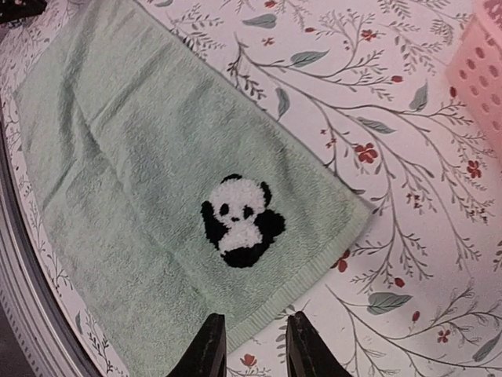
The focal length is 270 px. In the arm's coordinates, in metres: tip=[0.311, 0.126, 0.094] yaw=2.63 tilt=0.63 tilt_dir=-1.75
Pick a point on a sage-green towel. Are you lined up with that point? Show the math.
Sage-green towel: pixel (187, 210)
Going straight down, the gripper lands at: (284, 279)
Error right in the picture ≈ -0.074 m
Error up in the picture ≈ 0.052 m
Picture right, in the arm's axes = (cos(yaw), sin(yaw)) = (cos(2.63), sin(2.63)) = (-0.872, 0.490)
Picture up, in the arm's axes = (-sin(yaw), cos(yaw)) = (-0.490, -0.872)
Move = error right · picture right + error up · picture up = -0.074 · (-0.872, 0.490) + 0.052 · (-0.490, -0.872) = (0.039, -0.082) m
Target = tip + move = (0.311, 0.126) + (0.039, -0.082) = (0.350, 0.044) m
Length of the move = √(0.039² + (-0.082)²) = 0.091 m
Lined up (within 0.02 m)? 0.091 ≥ 0.02, so no
